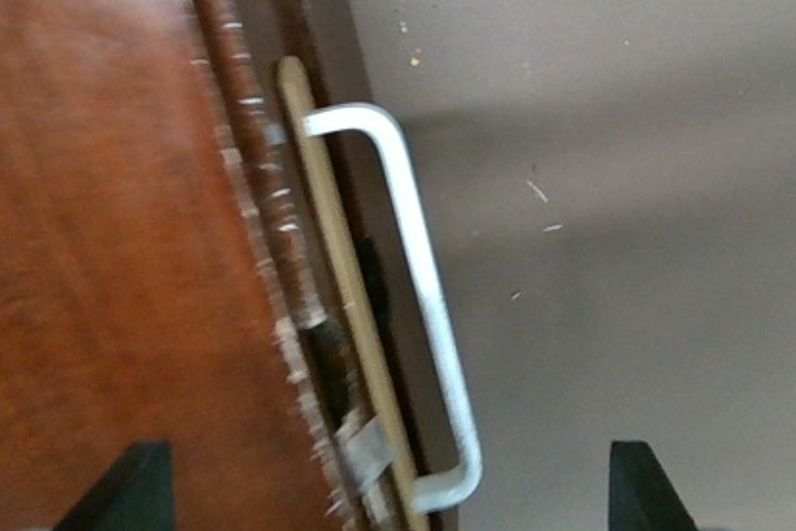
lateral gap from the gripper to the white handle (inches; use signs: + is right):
0.4
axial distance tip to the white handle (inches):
4.4
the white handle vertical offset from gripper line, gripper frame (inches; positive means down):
2.6
